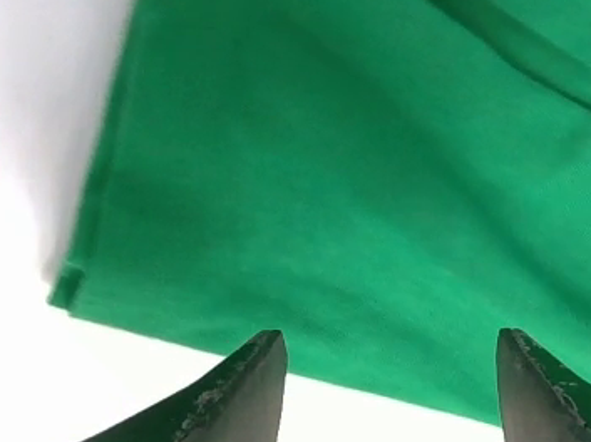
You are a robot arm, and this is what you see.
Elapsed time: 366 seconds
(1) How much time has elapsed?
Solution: 366 seconds
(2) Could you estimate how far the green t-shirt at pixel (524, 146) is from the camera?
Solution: ~167 mm.
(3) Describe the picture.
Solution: A piece of green cloth lies on a white surface, with two dark textured gripper fingers at the bottom edge.
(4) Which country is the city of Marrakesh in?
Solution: Morocco
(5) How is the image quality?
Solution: The image is brightly lit but somewhat soft and blurry.
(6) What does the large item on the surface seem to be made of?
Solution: It seems to be made of soft fabric.
